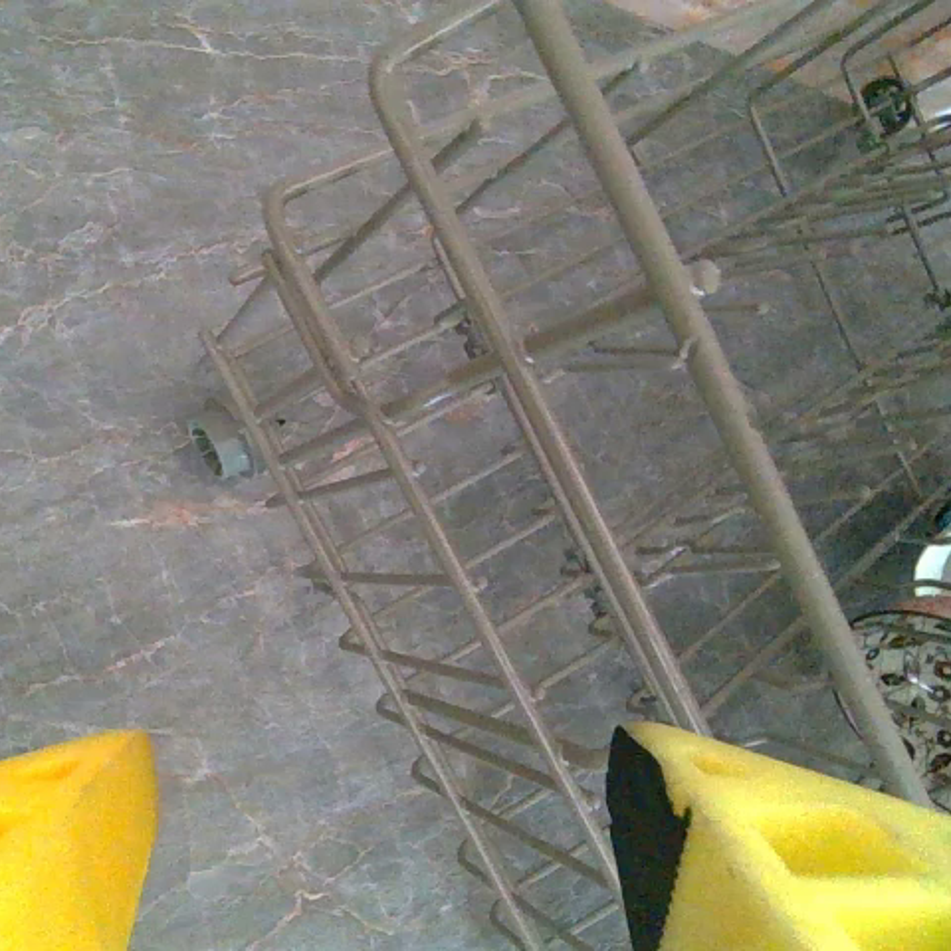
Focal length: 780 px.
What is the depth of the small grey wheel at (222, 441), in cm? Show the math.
Real span ≈ 2.9 cm
Endpoints: (201, 410), (245, 476)
Apparent span = √((245 − 201)² + (476 − 410)²) = 79 px
Distance from the camera = focal length × real span ÷ apparent span = 780 × 2.9 ÷ 79 = 28.6 cm
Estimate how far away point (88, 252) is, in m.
0.310
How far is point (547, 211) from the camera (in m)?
0.399
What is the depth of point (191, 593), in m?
0.310
